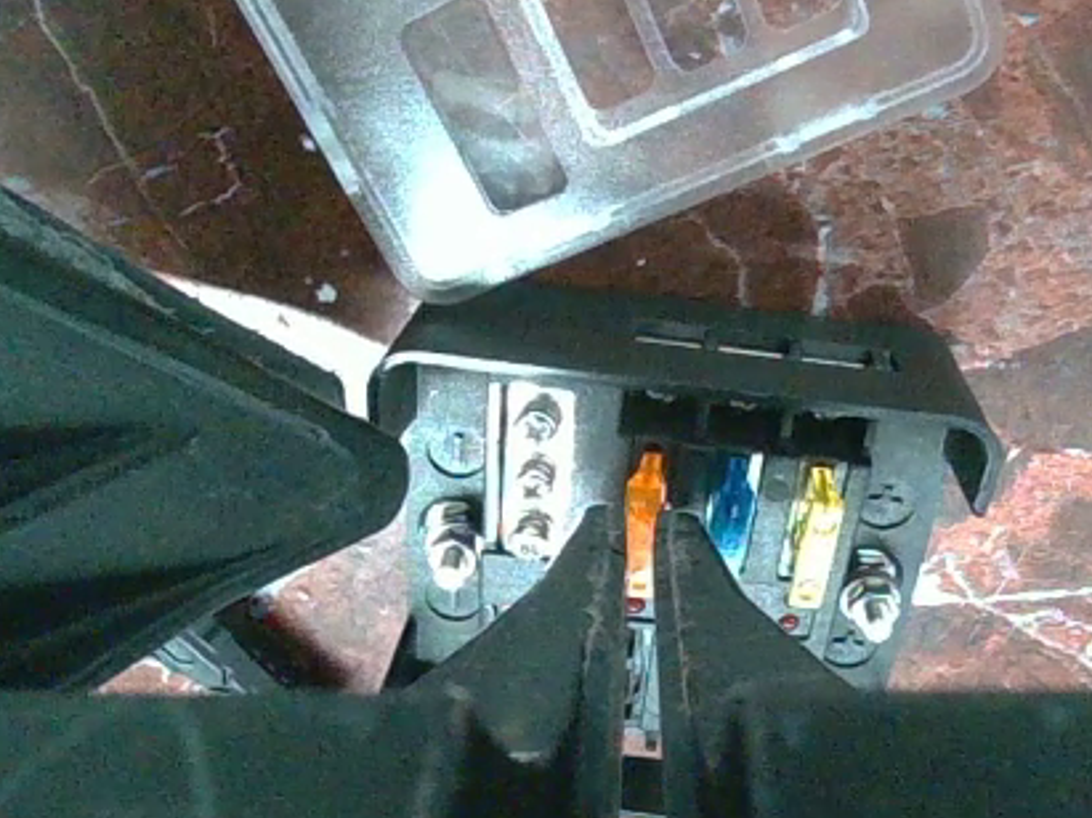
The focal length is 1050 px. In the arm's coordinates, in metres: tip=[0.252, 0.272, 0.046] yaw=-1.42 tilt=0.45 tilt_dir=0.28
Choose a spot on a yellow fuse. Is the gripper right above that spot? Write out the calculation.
Yellow fuse: at (819, 508)
Where the gripper would land: (633, 425)
Offset right in the picture ≈ 0.029 m
Offset up in the picture ≈ 0.003 m
Picture right, in the arm's axes = (cos(yaw), sin(yaw)) = (cos(-1.42), sin(-1.42)) = (0.150, -0.989)
Picture up, in the arm's axes = (-sin(yaw), cos(yaw)) = (0.989, 0.150)
Move = offset right × picture right + offset up × picture up = 0.029 × (0.150, -0.989) + 0.003 × (0.989, 0.150) = (0.007, -0.028) m
Goal = tip + move = (0.252, 0.272) + (0.007, -0.028) = (0.259, 0.244) m
Distance to move = √(0.007² + (-0.028)²) = 0.029 m
Lined up (within 0.02 m)? 0.029 ≥ 0.02, so no
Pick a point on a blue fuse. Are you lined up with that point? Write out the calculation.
Blue fuse: at (737, 474)
Where the gripper would land: (633, 425)
Offset right in the picture ≈ 0.017 m
Offset up in the picture ≈ 0.006 m (measured parallel to the ground, though from here the point appears below the landing spot)
Picture right, in the arm's axes = (cos(yaw), sin(yaw)) = (cos(-1.42), sin(-1.42)) = (0.150, -0.989)
Picture up, in the arm's axes = (-sin(yaw), cos(yaw)) = (0.989, 0.150)
Move = offset right × picture right + offset up × picture up = 0.017 × (0.150, -0.989) + 0.006 × (0.989, 0.150) = (0.008, -0.016) m
Goal = tip + move = (0.252, 0.272) + (0.008, -0.016) = (0.260, 0.256) m
Distance to move = √(0.008² + (-0.016)²) = 0.018 m
Lined up (within 0.02 m)? 0.018 < 0.02, so yes
